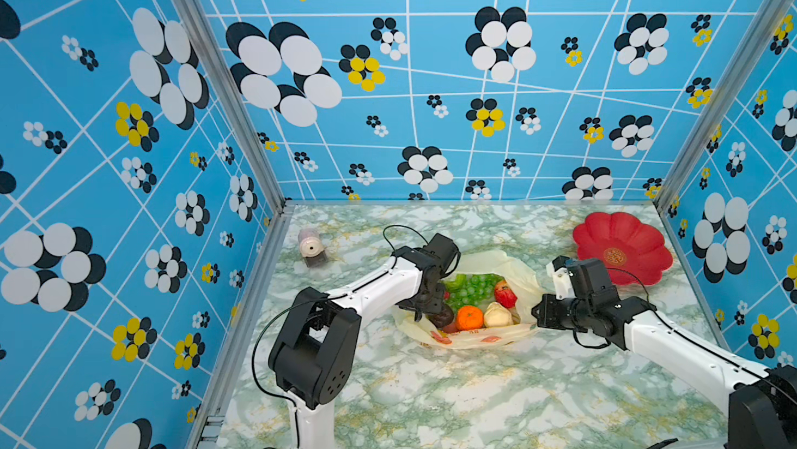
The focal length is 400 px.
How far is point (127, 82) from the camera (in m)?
0.685
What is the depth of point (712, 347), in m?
0.518
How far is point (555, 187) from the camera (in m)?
1.237
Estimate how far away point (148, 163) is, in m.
0.738
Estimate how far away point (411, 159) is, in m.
1.153
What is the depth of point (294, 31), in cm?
87.8
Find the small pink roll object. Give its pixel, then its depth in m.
(311, 243), 1.029 m
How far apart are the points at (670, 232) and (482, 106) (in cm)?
69.5
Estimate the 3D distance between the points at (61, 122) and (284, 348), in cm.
47.2
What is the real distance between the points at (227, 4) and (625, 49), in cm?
86.6
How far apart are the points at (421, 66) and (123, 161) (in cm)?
61.9
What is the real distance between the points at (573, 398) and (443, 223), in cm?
57.1
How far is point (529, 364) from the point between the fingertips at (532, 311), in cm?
12.7
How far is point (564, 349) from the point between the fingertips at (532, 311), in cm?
13.3
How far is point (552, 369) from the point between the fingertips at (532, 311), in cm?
14.2
